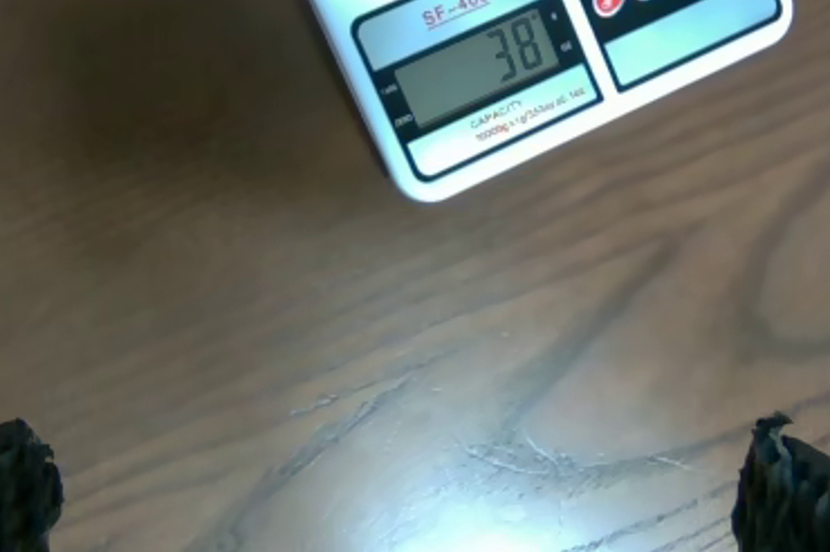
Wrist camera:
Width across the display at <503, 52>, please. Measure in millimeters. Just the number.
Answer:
20
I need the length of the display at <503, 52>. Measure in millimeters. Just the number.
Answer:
51
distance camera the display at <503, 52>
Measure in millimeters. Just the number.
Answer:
232
